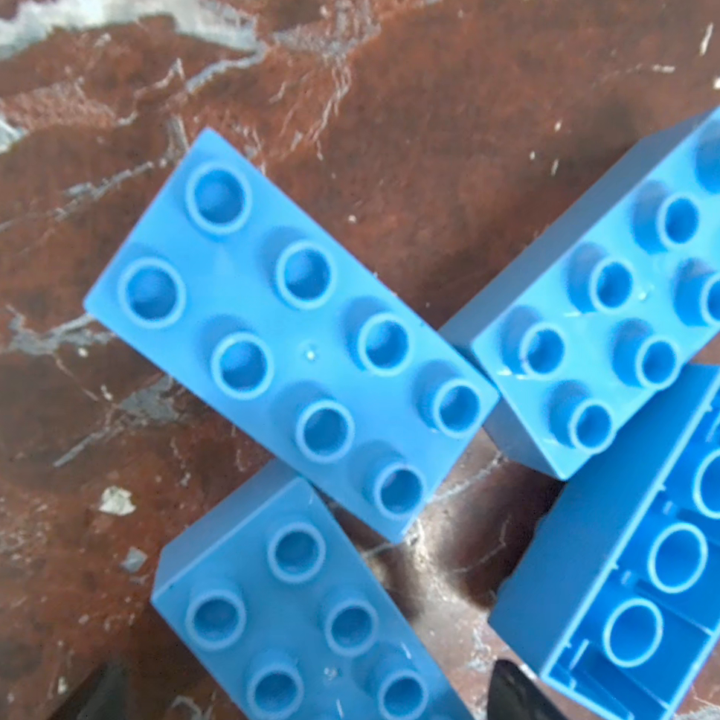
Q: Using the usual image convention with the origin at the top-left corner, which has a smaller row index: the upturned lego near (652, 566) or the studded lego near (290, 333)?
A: The studded lego
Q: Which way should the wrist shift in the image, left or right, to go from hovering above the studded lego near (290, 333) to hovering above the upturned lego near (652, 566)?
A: Right
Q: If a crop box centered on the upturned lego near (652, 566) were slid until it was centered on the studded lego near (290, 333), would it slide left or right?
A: Left
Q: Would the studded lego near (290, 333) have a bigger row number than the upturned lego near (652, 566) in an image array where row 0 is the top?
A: No
